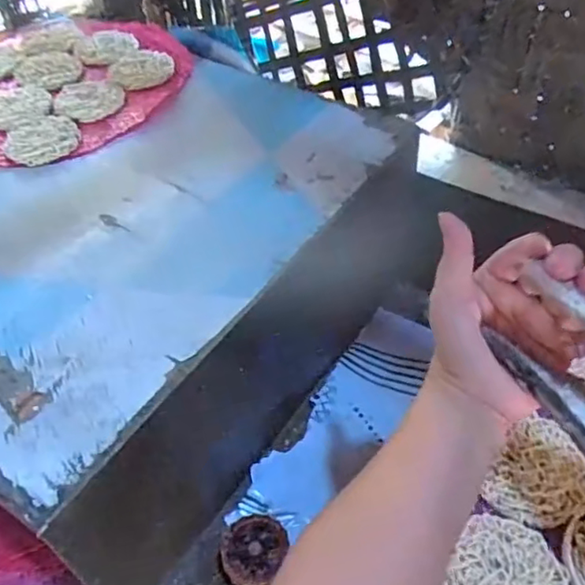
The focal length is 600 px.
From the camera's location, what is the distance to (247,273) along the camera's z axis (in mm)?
520

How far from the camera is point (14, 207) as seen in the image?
0.582m

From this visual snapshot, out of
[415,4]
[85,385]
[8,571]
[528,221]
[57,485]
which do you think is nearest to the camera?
[57,485]

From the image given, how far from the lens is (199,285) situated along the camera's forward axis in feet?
1.673

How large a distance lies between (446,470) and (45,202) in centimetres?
45.1

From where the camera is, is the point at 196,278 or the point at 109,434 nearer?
the point at 109,434

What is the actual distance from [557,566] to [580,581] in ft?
0.048

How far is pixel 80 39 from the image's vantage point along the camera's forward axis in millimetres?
797

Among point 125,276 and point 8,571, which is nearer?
point 125,276

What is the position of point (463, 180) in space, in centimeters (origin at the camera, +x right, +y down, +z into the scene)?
(23.3, -15.2, 81.6)

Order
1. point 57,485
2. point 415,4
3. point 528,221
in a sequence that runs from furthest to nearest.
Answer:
point 415,4
point 528,221
point 57,485

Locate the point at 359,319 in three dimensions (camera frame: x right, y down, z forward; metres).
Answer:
(0.083, 0.034, 0.752)

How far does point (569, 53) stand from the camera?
701 millimetres

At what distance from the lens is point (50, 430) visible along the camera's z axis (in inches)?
16.42

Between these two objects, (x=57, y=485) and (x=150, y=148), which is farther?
(x=150, y=148)

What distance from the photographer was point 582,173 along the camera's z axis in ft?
2.560

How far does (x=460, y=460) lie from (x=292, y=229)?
0.277m

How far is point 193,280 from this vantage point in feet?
1.684

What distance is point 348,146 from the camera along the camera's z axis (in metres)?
0.626

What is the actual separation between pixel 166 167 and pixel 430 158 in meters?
0.426

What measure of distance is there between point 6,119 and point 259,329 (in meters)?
0.370

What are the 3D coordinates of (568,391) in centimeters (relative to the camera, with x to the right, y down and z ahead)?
(15.5, 5.6, 33.8)

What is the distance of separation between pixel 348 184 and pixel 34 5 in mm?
752
